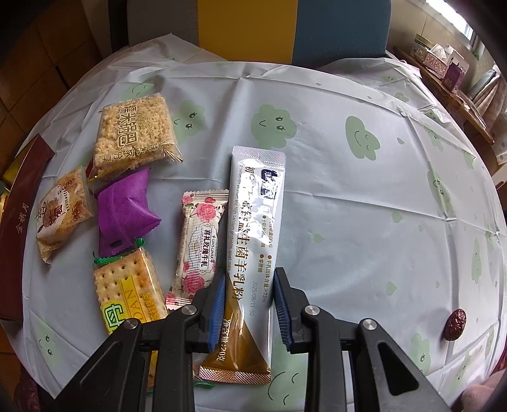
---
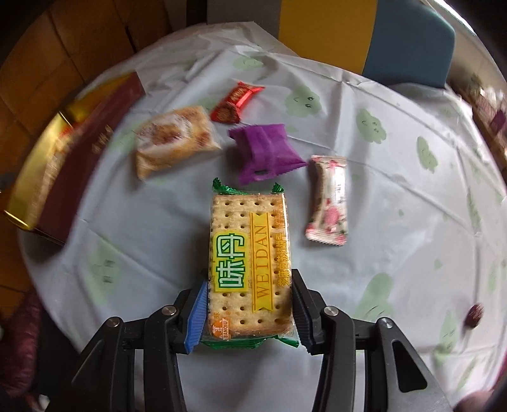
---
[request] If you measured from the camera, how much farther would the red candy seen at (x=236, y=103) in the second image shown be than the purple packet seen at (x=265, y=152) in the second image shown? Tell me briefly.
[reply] The red candy seen at (x=236, y=103) in the second image shown is farther by 4.0 cm.
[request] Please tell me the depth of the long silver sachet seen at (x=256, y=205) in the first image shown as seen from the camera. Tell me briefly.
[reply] Roughly 12.7 cm.
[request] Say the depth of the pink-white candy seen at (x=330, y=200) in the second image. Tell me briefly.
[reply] The depth is 14.2 cm.
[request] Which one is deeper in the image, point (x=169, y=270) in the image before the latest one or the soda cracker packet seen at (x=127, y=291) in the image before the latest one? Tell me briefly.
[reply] Point (x=169, y=270) in the image before the latest one, I'd say.
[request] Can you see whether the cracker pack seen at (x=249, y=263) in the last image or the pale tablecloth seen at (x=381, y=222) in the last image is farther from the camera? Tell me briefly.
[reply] Looks like the pale tablecloth.
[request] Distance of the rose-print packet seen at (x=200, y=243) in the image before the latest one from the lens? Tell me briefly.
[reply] That's 11.8 cm.
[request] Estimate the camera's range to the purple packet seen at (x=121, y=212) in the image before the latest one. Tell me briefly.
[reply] 11.0 cm or so.
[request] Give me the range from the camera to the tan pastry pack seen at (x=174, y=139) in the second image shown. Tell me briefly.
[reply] About 15.8 cm from the camera.
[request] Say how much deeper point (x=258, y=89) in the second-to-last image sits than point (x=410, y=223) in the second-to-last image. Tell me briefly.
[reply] By about 6.1 cm.
